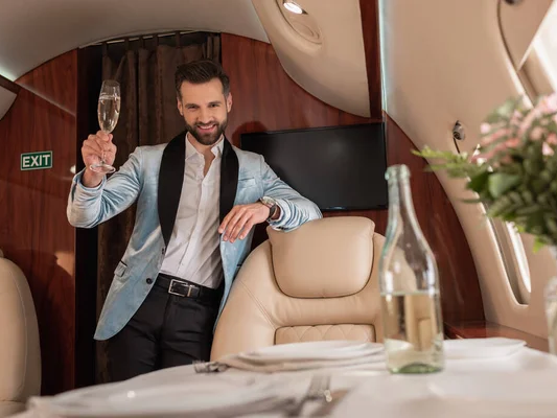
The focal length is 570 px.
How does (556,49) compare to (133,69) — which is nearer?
(556,49)

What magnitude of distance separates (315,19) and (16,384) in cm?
184

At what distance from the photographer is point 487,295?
2.47 m

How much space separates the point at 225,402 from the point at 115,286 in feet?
6.11

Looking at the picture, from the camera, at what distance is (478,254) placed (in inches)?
97.0

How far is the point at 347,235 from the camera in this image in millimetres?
2079

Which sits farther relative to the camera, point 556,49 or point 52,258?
point 52,258

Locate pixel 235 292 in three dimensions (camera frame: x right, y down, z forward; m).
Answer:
(-0.16, 0.30, 2.08)

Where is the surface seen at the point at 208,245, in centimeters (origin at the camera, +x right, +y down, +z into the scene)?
(-30, 15, 243)

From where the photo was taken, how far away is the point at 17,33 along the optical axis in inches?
111

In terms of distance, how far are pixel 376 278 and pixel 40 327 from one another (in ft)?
6.03

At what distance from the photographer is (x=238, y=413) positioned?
1.85 feet

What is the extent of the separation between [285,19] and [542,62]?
1.20 meters

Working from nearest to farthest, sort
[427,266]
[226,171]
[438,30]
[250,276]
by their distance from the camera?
[427,266] < [438,30] < [250,276] < [226,171]

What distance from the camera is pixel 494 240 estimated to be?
220 centimetres

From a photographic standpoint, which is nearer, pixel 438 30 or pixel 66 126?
pixel 438 30

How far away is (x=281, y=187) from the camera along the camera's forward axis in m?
2.56

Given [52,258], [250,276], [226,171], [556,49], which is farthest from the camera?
[52,258]

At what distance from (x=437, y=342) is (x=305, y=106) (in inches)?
88.5

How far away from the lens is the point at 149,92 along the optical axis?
3106 millimetres

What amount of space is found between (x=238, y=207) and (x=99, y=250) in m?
1.28

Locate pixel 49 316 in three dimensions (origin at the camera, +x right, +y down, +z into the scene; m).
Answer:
(-1.17, 0.55, 2.92)

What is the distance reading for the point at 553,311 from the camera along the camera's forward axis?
0.74 m
